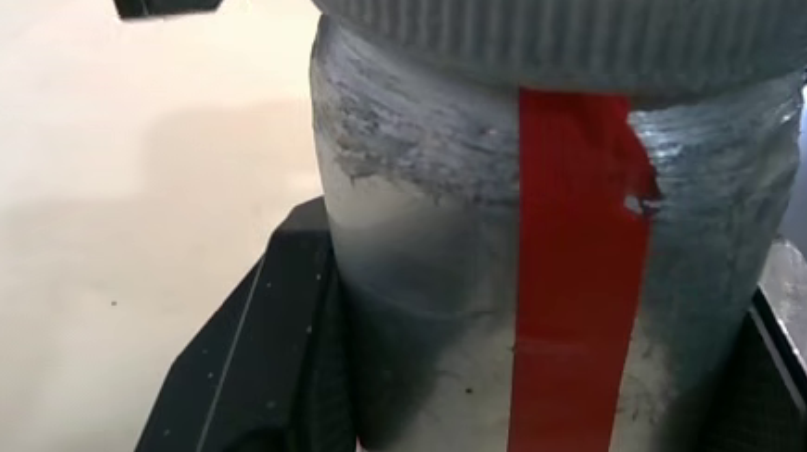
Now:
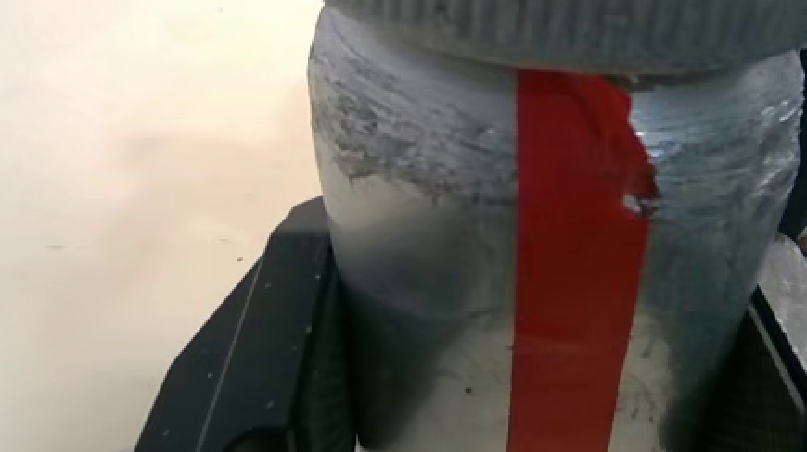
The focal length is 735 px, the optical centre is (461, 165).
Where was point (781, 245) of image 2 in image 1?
on the gripper
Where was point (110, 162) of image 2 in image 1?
out of view
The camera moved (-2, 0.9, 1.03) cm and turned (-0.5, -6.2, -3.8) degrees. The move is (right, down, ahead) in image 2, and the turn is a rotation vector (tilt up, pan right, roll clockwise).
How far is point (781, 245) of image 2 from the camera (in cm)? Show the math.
Match in image 1: it moves with the camera, so can't triangulate
Depth: about 7.5 cm
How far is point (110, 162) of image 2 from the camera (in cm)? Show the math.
Match in image 1: out of view, so can't triangulate
Depth: about 34.3 cm
